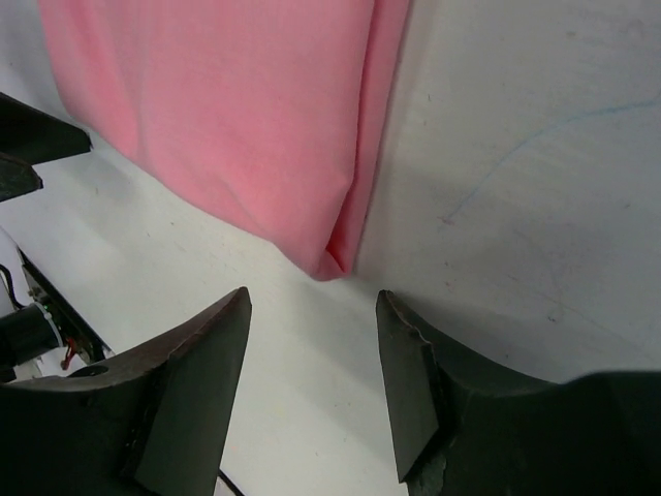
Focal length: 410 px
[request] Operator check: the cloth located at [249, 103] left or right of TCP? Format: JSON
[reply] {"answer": "left"}
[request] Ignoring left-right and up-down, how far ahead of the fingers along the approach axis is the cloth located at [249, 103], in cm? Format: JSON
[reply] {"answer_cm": 5.0}
